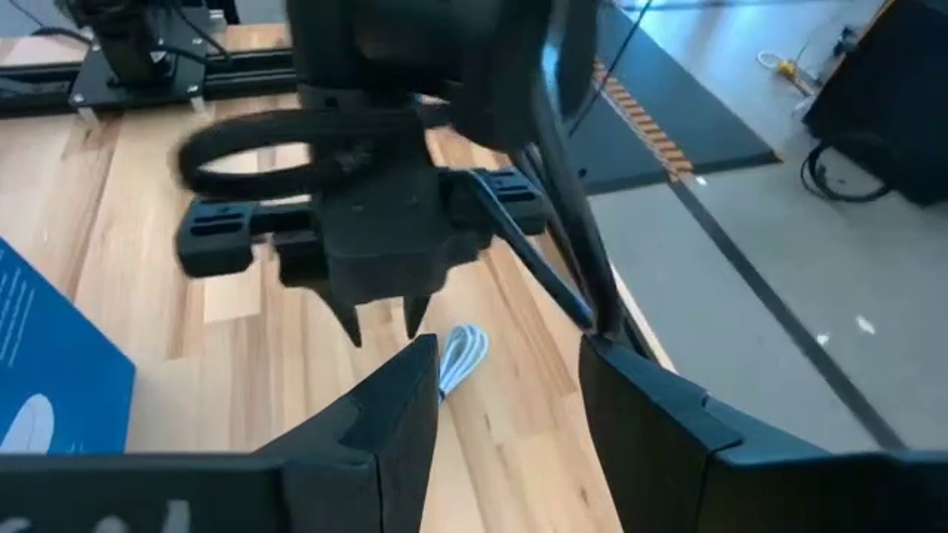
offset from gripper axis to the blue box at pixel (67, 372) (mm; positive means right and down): (-231, 88)
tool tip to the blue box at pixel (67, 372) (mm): 278
